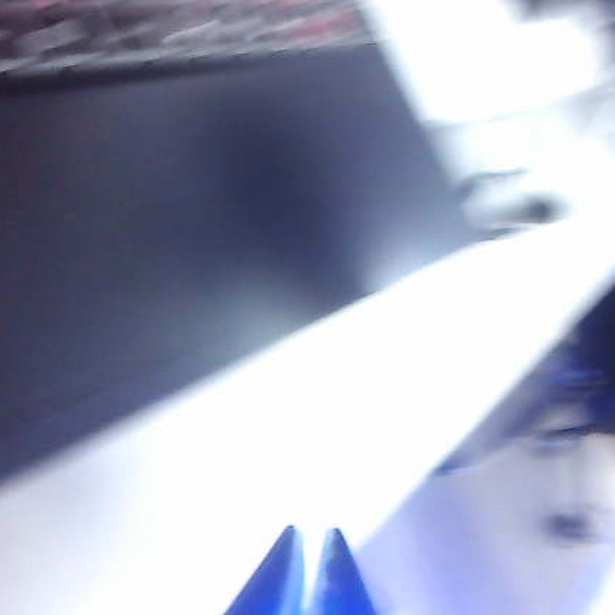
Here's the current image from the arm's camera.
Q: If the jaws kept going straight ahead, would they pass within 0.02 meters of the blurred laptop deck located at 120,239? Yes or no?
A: No
